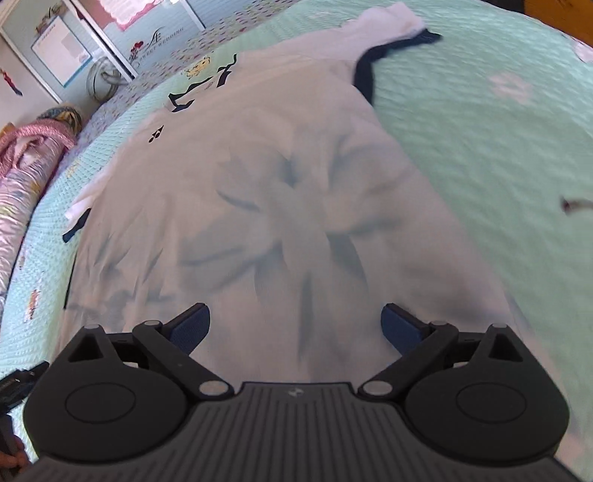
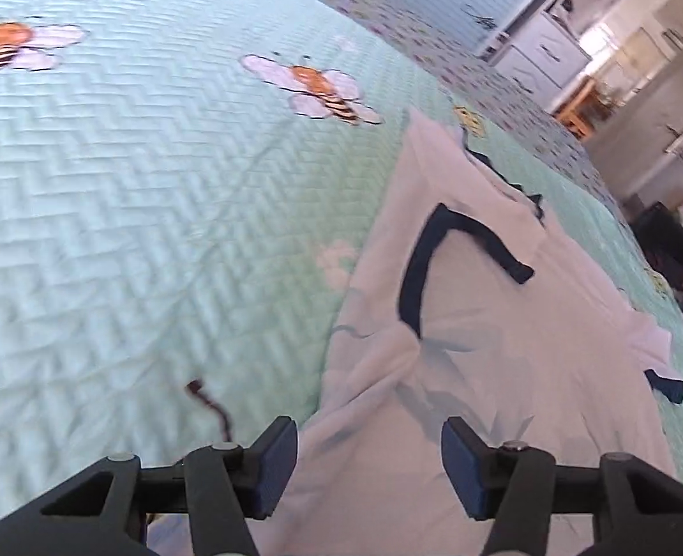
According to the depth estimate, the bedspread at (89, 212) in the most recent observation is 9.2 inches from the camera.
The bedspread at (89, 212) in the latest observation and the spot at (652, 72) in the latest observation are 157.1 inches apart.
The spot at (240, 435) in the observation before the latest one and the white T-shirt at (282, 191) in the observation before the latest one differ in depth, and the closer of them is the spot at (240, 435) in the observation before the latest one.
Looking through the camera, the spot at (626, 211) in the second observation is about 92.1 inches away.
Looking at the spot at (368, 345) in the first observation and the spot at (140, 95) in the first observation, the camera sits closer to the spot at (368, 345) in the first observation.
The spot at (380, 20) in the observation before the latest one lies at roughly 13.1 inches from the camera.
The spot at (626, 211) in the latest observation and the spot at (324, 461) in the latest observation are 107.0 inches apart.
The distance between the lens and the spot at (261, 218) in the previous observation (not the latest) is 8.4 inches.
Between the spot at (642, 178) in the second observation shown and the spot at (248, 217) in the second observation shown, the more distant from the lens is the spot at (642, 178) in the second observation shown.
